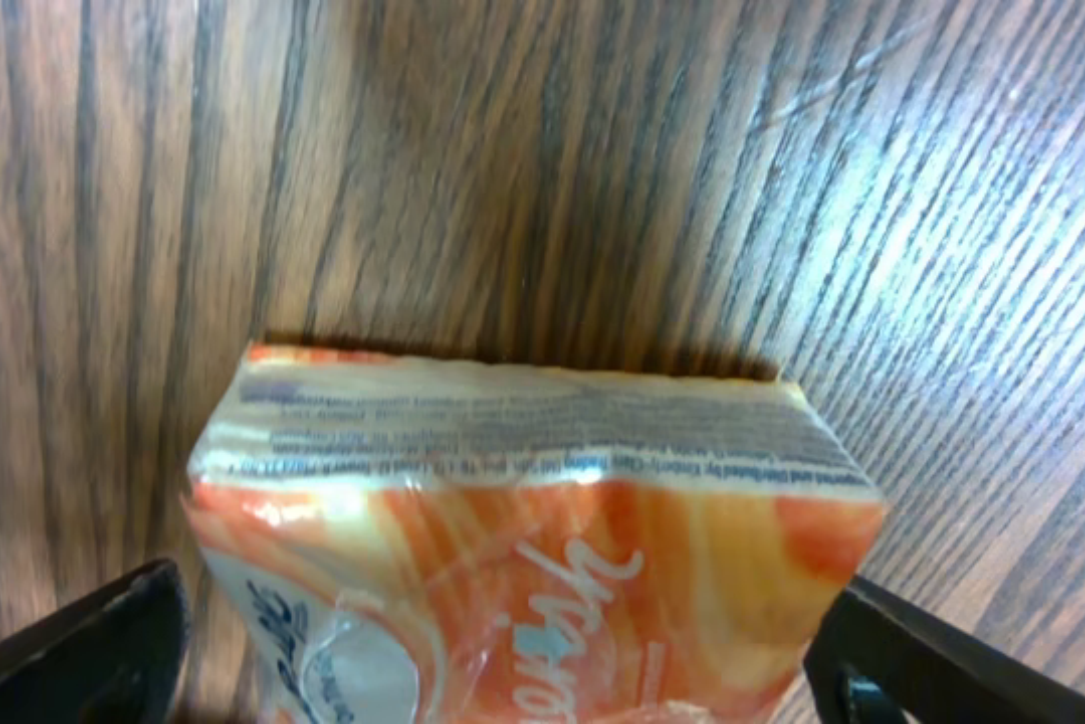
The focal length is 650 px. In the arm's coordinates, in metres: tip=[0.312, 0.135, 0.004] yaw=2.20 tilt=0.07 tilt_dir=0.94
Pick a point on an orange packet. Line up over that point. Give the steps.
Orange packet: at (537, 544)
Spot straight below the gripper: (488, 537)
Gap right in the picture ~ 0.004 m
Gap up in the picture ~ 0.028 m
Picture right, in the arm's axes = (cos(yaw), sin(yaw)) = (cos(2.20), sin(2.20)) = (-0.589, 0.808)
Picture up, in the arm's axes = (-sin(yaw), cos(yaw)) = (-0.808, -0.589)
Move = gap right * picture right + gap up * picture up = 0.004 * (-0.589, 0.808) + 0.028 * (-0.808, -0.589) = (-0.025, -0.013) m
Goal = tip + move = (0.312, 0.135) + (-0.025, -0.013) = (0.287, 0.122) m
Length of the move = sqrt((-0.025)**2 + (-0.013)**2) = 0.028 m
Lined up before moving (within 0.02 m)? 0.028 >= 0.02, so no
